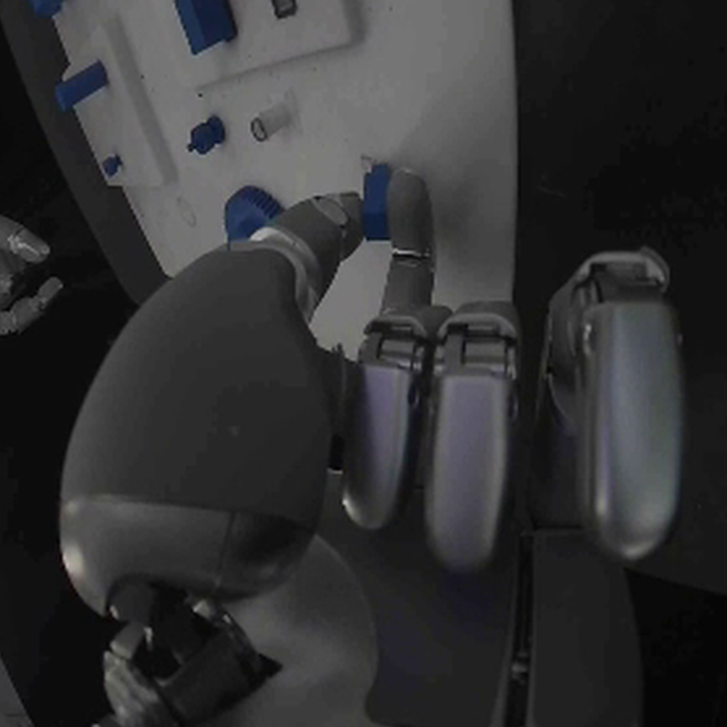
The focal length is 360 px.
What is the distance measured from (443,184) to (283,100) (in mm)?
71

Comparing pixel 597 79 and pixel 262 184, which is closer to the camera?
pixel 597 79

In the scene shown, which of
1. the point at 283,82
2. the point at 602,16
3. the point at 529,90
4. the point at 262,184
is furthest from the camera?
the point at 262,184

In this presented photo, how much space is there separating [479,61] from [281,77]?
79mm

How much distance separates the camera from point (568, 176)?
89 mm

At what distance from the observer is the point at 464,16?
0.073 m

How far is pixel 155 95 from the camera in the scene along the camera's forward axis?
16.1 centimetres

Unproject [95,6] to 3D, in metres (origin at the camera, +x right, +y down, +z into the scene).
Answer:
(-0.179, -0.182, 0.139)

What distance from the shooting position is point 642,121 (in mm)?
68

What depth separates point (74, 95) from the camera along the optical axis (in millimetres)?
150

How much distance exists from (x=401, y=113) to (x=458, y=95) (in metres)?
0.021

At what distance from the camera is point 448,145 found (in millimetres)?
100

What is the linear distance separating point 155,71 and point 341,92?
0.132 meters

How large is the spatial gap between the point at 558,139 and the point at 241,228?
15.2 cm

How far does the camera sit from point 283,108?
12.3cm

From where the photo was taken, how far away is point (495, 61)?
0.253 feet

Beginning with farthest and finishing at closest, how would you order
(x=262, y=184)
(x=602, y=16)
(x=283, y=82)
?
(x=262, y=184) → (x=283, y=82) → (x=602, y=16)

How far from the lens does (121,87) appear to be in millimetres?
159

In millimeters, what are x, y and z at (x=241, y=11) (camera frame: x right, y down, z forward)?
(-44, -102, 97)

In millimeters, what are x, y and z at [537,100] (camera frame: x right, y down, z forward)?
(50, -55, 80)

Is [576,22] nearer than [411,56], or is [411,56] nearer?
[576,22]

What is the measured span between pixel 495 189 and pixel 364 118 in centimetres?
4.9

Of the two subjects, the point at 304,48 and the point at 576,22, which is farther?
the point at 304,48
